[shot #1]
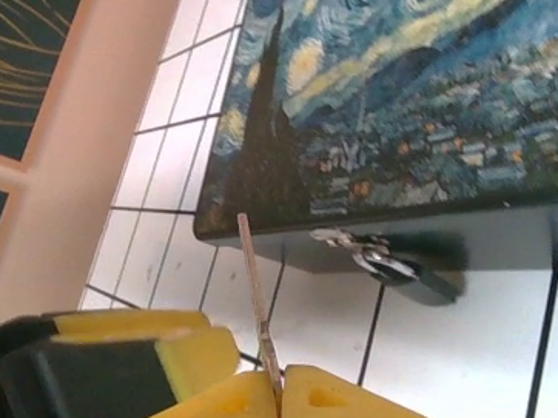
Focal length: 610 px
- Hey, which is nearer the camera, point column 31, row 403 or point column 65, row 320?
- point column 31, row 403
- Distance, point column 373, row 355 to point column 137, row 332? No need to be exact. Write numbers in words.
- six inches
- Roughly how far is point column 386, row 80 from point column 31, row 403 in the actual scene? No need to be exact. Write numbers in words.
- seven inches
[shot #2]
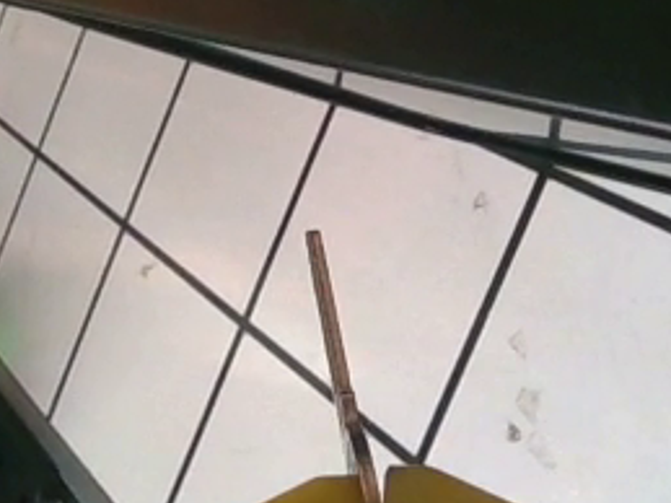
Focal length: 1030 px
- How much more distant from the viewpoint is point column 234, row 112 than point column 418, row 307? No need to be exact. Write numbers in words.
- three inches
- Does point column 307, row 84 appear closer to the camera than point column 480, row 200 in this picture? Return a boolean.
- false
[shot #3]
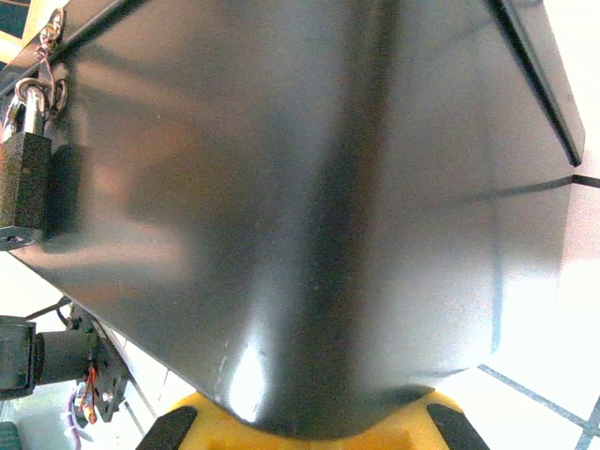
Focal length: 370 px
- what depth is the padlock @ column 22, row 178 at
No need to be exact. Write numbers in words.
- four inches
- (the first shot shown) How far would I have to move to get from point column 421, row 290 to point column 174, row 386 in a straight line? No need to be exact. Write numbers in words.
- six inches
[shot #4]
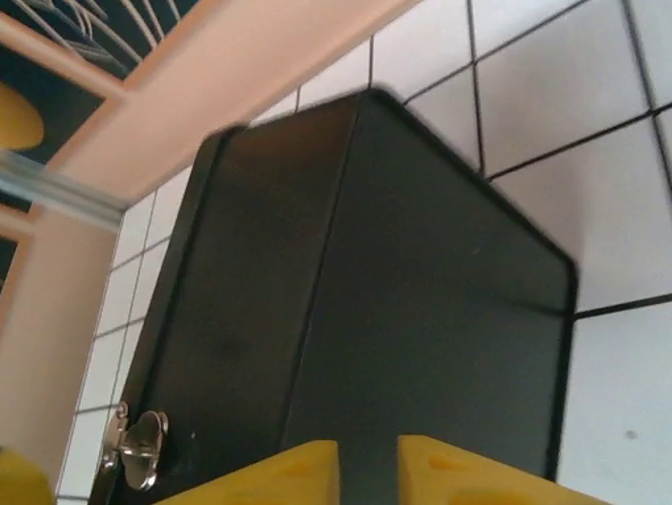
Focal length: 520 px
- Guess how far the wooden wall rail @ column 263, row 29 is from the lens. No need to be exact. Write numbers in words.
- twenty-one inches
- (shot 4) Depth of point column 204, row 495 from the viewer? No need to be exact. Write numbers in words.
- three inches
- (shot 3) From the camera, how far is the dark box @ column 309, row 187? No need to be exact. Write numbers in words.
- two inches
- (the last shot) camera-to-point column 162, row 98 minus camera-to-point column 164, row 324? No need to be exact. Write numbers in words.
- eighteen inches
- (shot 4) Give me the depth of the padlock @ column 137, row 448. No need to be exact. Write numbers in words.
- six inches
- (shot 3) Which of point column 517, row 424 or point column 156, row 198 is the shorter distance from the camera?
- point column 156, row 198
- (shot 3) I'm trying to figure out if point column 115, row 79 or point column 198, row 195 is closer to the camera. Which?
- point column 198, row 195
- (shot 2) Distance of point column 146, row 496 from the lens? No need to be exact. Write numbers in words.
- seventeen inches
